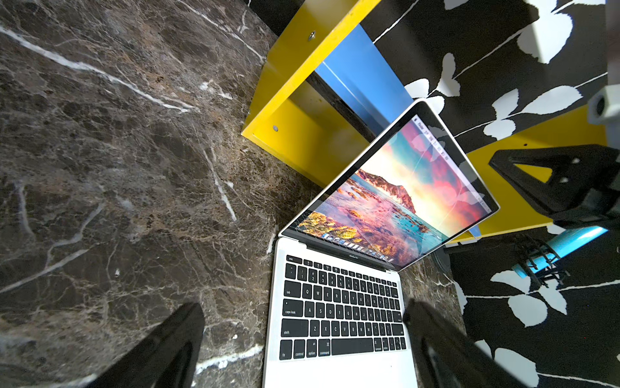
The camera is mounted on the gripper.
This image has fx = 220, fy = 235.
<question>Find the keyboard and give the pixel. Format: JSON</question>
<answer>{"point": [338, 308]}</answer>
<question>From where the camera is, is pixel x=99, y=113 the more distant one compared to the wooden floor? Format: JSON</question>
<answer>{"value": null}</answer>
